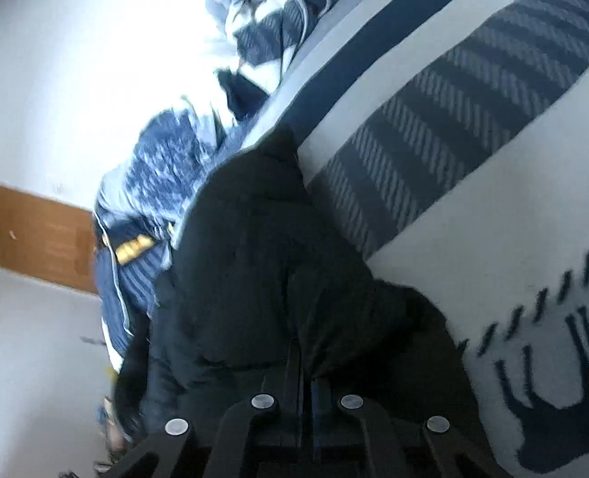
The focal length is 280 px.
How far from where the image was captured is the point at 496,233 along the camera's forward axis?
102 millimetres

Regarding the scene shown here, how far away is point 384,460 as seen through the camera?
47 millimetres

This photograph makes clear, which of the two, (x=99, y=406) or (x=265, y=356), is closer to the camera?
(x=265, y=356)

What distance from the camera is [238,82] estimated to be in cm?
45.9

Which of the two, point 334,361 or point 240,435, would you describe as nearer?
point 240,435

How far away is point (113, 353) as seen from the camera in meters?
0.96

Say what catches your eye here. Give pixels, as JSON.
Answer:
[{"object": "wooden door", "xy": [41, 245]}]

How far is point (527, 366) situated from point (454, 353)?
35 millimetres

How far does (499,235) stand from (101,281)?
1092 millimetres

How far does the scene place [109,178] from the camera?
0.74 metres

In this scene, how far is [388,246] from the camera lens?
151mm

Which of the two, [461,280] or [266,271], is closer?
[461,280]

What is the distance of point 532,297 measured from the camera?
0.261 ft

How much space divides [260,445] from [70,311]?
287.5cm

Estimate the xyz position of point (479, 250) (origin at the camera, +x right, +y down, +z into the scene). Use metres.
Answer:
(0.085, 0.003, 0.107)

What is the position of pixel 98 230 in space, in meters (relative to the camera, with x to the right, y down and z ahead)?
(-0.735, -0.056, 0.854)

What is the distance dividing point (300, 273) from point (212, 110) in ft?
1.63

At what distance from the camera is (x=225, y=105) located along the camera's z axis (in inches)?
19.35
